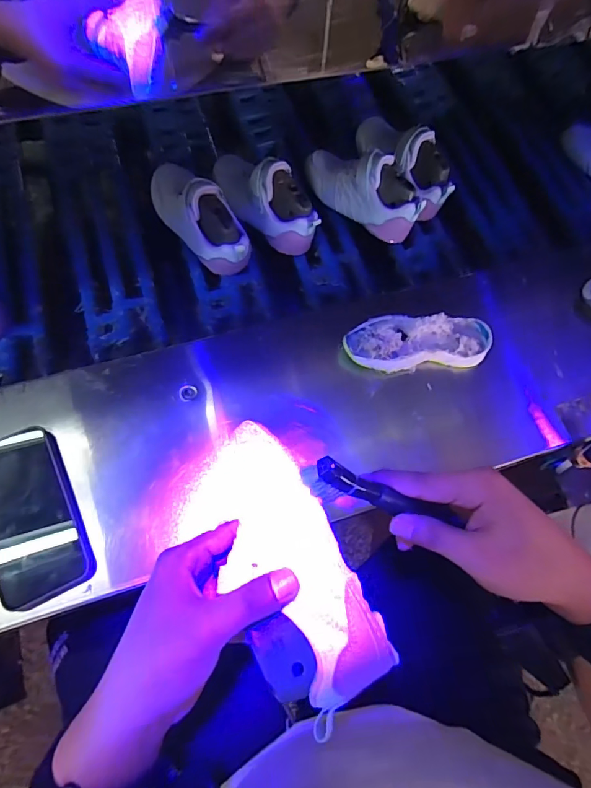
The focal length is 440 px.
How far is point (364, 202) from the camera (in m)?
0.583
